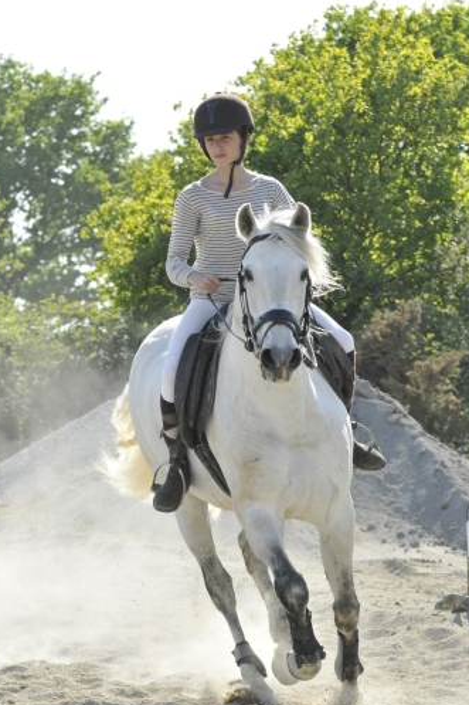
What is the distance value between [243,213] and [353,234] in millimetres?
36254

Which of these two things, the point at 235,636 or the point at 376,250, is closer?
the point at 235,636

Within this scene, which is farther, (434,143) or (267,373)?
(434,143)

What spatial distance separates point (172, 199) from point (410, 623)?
38.4 m

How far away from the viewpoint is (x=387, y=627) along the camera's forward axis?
1882 cm

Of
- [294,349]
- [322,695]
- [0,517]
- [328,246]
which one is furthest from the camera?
[328,246]

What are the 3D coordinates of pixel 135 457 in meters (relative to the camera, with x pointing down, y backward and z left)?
(0.83, -19.44, 0.79)

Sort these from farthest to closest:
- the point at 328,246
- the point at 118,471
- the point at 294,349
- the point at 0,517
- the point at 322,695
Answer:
1. the point at 328,246
2. the point at 0,517
3. the point at 118,471
4. the point at 322,695
5. the point at 294,349

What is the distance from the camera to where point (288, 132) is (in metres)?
51.2

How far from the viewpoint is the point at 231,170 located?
15.3 meters

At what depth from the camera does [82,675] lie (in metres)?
16.0

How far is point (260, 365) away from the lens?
12.5 meters

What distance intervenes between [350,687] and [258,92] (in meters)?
43.6

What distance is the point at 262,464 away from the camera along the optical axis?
513 inches

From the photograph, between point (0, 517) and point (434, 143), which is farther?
point (434, 143)

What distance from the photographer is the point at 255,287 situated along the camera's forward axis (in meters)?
12.3

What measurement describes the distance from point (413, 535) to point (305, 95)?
2194 cm

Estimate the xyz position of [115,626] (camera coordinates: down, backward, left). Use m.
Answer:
(2.26, -20.26, 0.99)

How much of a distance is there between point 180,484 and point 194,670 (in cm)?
193

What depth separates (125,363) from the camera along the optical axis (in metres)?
55.1

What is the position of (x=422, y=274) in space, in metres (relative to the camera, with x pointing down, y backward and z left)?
(-1.60, -50.38, -3.87)

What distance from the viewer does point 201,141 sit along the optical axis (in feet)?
50.5

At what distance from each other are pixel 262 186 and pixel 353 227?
34.7 m
